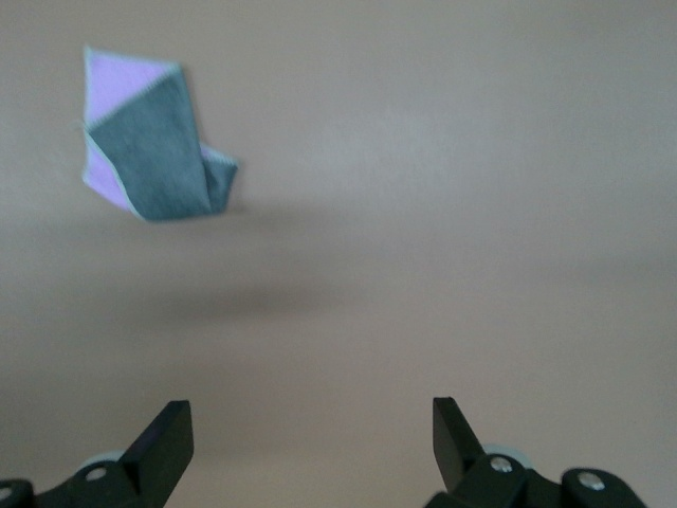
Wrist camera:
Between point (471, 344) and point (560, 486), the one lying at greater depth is point (471, 344).
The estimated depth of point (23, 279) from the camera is 0.476 m.
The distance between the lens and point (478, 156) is 0.478 m.
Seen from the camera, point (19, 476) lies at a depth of 0.511 m.
